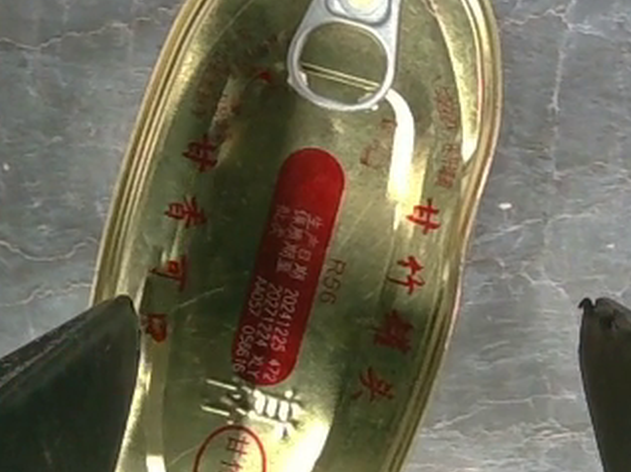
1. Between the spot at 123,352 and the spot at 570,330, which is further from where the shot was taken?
The spot at 570,330
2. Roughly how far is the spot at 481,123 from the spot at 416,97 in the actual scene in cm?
1.4 centimetres
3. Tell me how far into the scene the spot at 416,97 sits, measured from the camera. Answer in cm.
15.3 centimetres
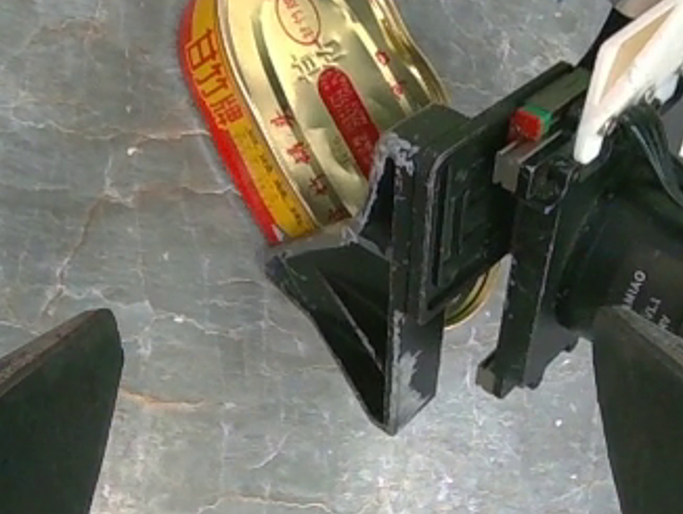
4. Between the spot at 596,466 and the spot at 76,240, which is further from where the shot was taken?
The spot at 596,466
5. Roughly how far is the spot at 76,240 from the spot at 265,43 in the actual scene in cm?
8.8 centimetres
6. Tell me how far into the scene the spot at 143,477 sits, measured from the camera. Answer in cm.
27.3 centimetres
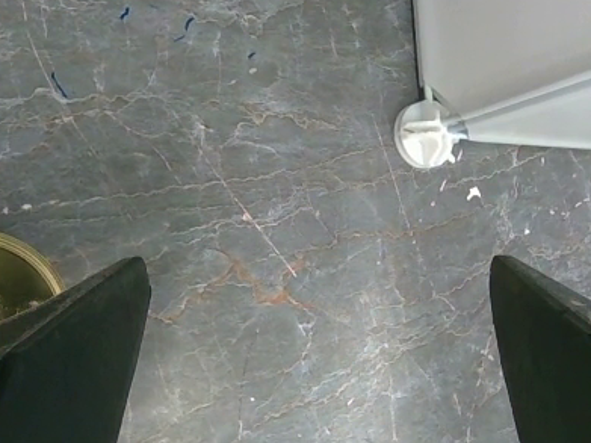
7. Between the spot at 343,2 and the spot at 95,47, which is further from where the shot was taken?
The spot at 343,2
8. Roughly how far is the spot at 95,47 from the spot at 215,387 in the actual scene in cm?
15.1 centimetres
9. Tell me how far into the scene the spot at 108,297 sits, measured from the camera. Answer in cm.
12.7 centimetres
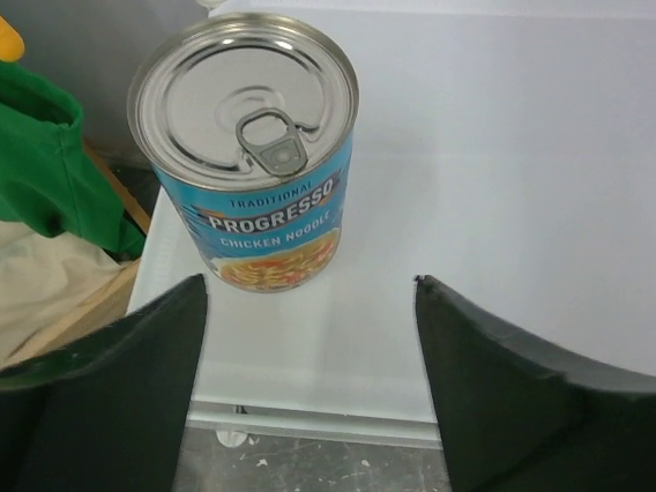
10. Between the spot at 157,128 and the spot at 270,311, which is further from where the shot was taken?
The spot at 270,311
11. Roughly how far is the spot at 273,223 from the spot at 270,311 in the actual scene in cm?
7.6 centimetres
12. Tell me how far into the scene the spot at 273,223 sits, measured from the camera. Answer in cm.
17.4 centimetres
